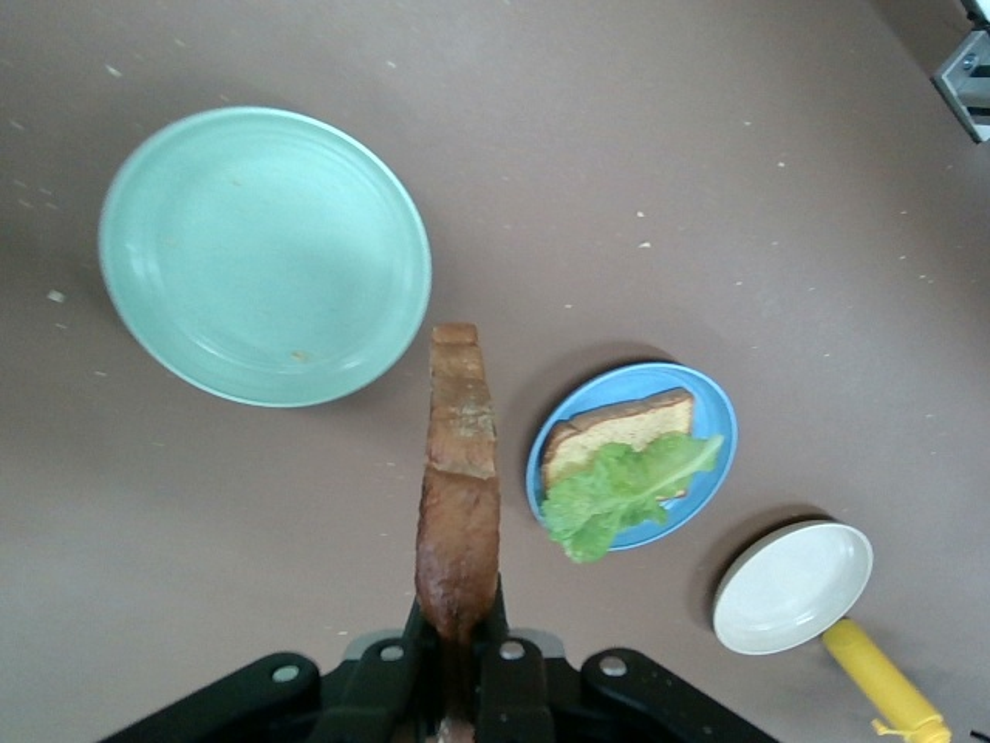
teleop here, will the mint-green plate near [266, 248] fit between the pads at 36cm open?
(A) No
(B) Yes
B
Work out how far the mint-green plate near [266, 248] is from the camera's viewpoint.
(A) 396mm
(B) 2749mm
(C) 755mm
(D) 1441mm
A
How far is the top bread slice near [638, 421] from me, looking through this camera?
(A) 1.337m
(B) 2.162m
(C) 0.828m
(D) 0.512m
D
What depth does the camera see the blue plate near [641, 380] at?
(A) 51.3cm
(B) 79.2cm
A
